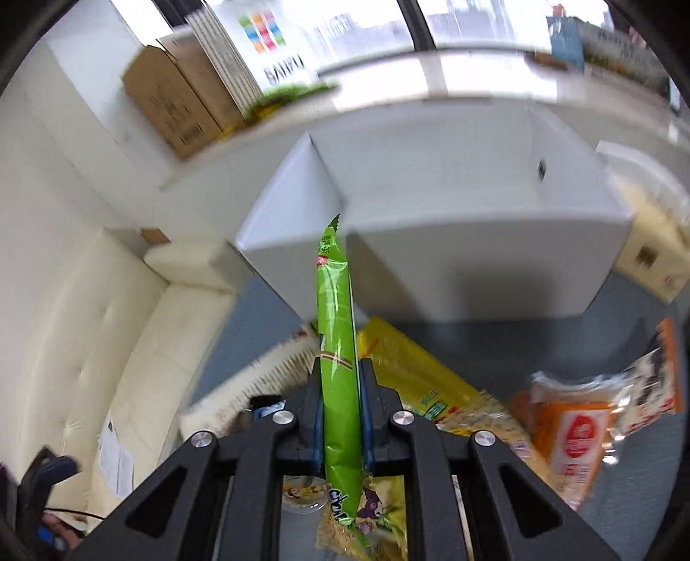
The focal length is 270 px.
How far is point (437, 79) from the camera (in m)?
0.270
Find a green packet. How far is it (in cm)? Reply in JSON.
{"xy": [339, 376], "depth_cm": 8.7}
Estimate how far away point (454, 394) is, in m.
0.170
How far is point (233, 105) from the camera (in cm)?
54.1
